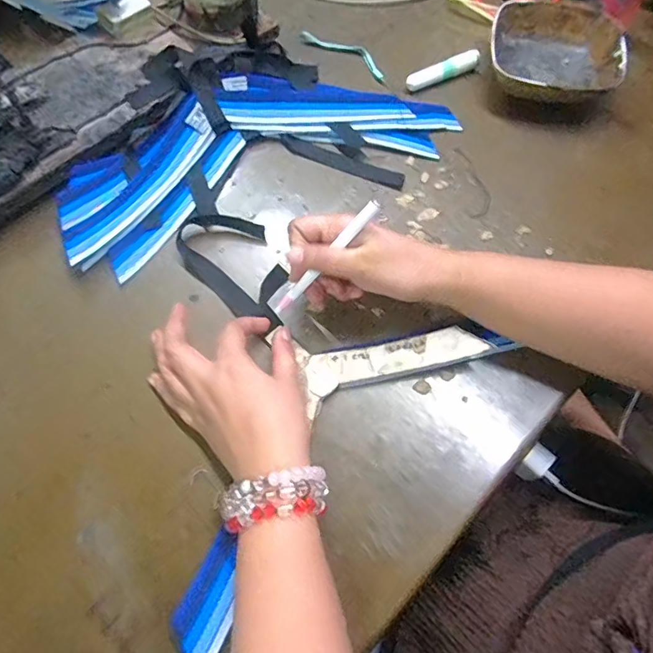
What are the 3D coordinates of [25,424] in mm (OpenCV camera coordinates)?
(-233, 75, 368)

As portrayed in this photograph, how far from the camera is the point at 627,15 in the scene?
514 mm

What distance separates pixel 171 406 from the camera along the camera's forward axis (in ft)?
1.177

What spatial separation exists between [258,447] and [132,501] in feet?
0.376

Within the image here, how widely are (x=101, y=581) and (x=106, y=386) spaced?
135 mm

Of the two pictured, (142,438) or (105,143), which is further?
(105,143)

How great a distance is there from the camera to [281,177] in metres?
0.458

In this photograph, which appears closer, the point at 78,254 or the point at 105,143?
the point at 78,254

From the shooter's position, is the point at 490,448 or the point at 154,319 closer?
the point at 490,448

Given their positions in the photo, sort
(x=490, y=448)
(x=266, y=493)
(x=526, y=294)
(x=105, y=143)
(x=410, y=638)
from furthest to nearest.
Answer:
(x=105, y=143) → (x=410, y=638) → (x=490, y=448) → (x=526, y=294) → (x=266, y=493)

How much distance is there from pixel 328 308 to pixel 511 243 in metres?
0.176

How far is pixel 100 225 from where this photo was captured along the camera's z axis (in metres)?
0.417

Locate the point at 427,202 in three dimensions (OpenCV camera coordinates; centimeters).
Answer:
(9.5, -11.7, 44.2)

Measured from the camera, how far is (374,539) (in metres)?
0.334

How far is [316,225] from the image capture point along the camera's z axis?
340mm

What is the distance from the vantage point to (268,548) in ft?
0.920

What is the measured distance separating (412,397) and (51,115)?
432 millimetres

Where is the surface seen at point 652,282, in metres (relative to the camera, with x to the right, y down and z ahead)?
(0.212, -0.029, 0.313)

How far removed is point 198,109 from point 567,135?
0.372 meters

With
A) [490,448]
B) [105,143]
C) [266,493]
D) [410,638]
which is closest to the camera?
[266,493]

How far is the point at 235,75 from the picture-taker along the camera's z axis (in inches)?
18.30

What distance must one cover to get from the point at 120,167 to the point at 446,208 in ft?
1.018

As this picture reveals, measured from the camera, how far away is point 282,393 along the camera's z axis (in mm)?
328
